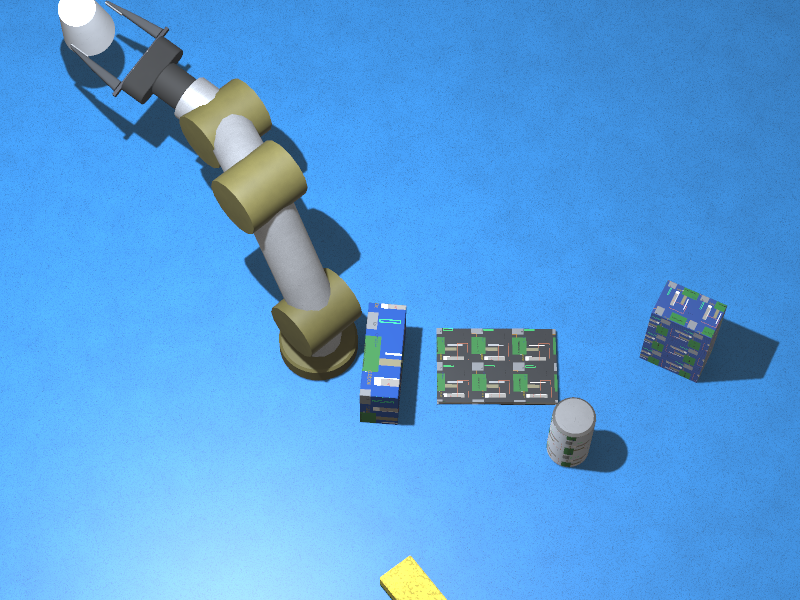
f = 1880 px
Q1. What distance separates point x=143, y=60 from the camera? Measure in metres. Answer in a sentence.
A1. From the look of it, point x=143, y=60 is 2.86 m from the camera.

Q2. From where this photo was taken, how far away is the box seen at x=682, y=331? Measure in metres. Answer in a sentence.
A2. From the viewpoint of this photo, the box seen at x=682, y=331 is 2.87 m away.

Q3. How far from the book seen at x=496, y=366 is the box seen at x=682, y=331? Measure in metres. Answer in a sentence.
A3. The segment joining the box seen at x=682, y=331 and the book seen at x=496, y=366 has a length of 0.31 m.

Q4. How far from the camera would you say the book seen at x=496, y=366 is? Measure in metres. Answer in a sentence.
A4. The depth of the book seen at x=496, y=366 is 2.98 m.

